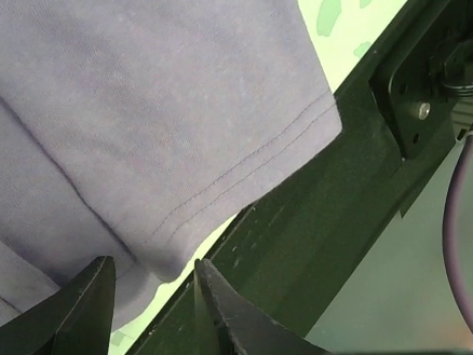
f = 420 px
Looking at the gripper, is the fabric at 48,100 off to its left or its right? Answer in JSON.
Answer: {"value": "left"}
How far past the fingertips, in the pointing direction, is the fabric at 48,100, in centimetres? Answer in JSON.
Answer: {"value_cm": 2.4}
